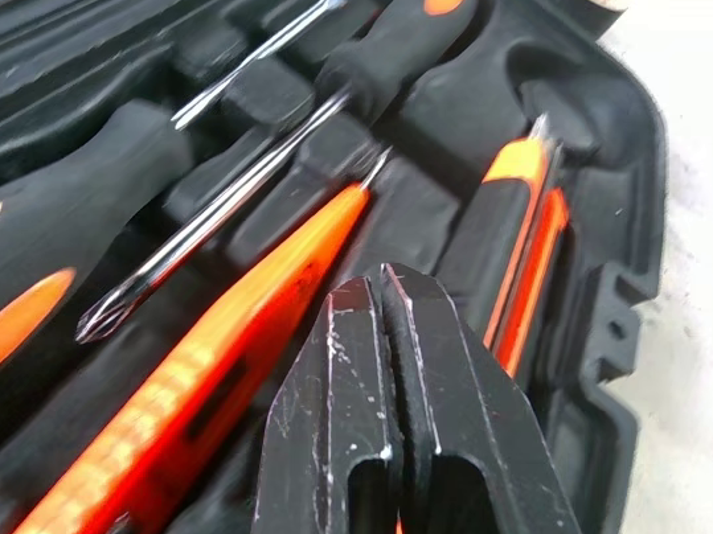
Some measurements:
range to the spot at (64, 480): 7 centimeters
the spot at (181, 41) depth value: 13 centimeters
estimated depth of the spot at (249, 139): 13 centimeters
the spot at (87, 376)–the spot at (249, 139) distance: 7 centimeters
